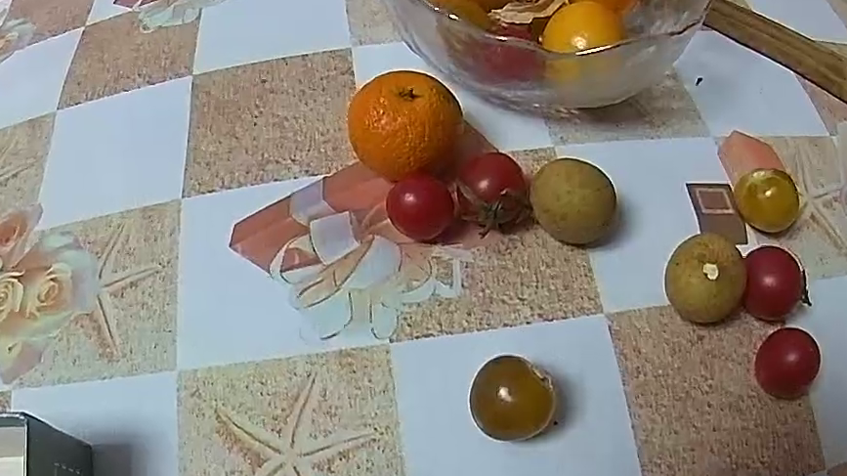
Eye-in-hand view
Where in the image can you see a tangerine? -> 403,121
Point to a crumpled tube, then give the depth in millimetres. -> I can't see the crumpled tube here.
